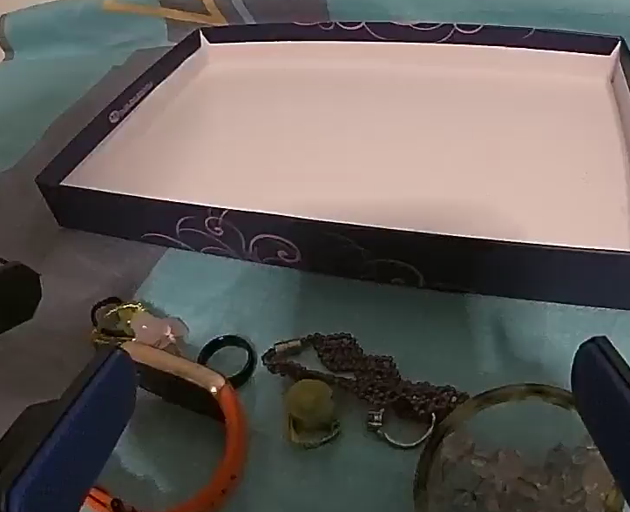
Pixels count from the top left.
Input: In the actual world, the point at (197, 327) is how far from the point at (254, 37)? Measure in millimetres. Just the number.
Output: 233
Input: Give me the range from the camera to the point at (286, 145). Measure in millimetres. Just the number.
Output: 288
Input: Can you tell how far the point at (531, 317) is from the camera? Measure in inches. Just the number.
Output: 7.4
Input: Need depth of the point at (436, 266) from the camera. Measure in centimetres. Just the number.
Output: 19.4
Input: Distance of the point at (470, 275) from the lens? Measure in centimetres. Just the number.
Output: 19.1
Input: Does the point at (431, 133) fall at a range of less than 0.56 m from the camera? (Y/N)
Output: Y
